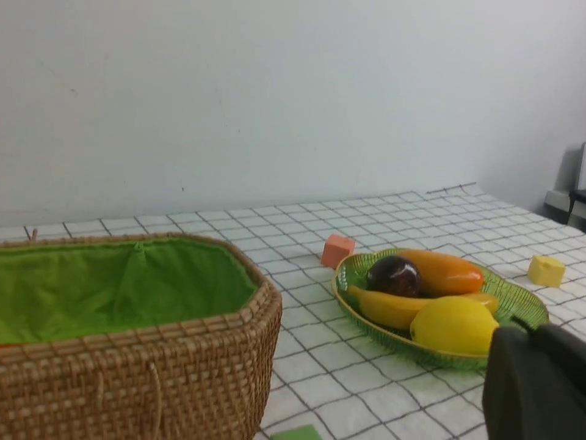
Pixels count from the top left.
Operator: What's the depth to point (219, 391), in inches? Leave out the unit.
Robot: 14.3
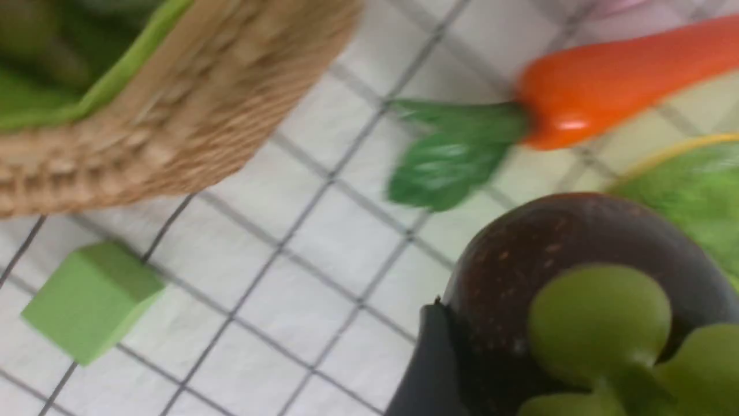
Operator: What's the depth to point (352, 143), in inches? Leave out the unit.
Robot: 9.6
